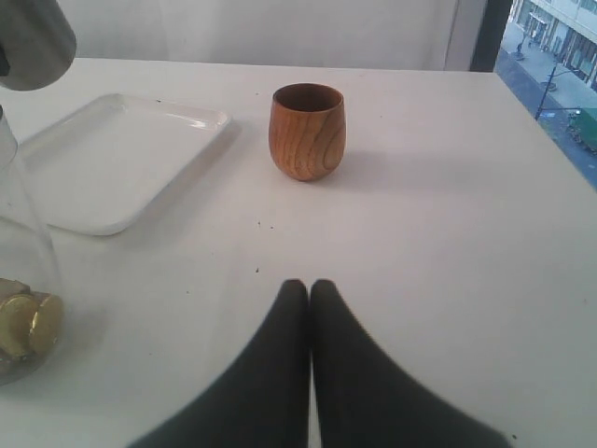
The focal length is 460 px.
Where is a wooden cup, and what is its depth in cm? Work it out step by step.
Pixel: (308, 131)
Endpoints: (307, 83), (307, 181)
Apparent size = 181 - 83 = 98 px
Real size ~ 9.7 cm
Depth = focal length * real size / apparent size = 460 * 9.7 / 98 = 45.5 cm
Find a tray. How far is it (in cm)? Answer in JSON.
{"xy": [122, 154], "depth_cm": 49.4}
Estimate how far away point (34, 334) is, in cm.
26.7
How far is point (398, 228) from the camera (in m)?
0.405
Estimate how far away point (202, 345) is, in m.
0.300
